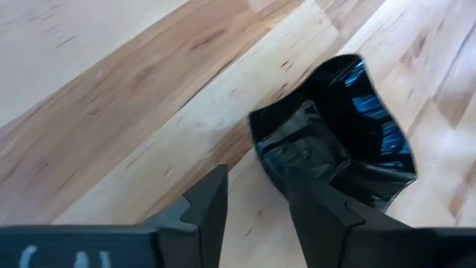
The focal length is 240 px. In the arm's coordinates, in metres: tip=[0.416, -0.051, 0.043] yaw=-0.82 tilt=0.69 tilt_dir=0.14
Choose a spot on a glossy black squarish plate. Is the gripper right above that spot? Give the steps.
Glossy black squarish plate: at (343, 134)
Going straight down, the gripper lands at: (236, 179)
Error right in the picture ≈ 0.055 m
Error up in the picture ≈ 0.025 m
Picture right, in the arm's axes = (cos(yaw), sin(yaw)) = (cos(-0.82), sin(-0.82)) = (0.682, -0.731)
Picture up, in the arm's axes = (-sin(yaw), cos(yaw)) = (0.731, 0.682)
Move = error right × picture right + error up × picture up = 0.055 × (0.682, -0.731) + 0.025 × (0.731, 0.682) = (0.056, -0.023) m
Target = tip + move = (0.416, -0.051) + (0.056, -0.023) = (0.472, -0.074) m
Distance to move = √(0.056² + (-0.023)²) = 0.061 m
Lined up (within 0.02 m)? 0.061 ≥ 0.02, so no
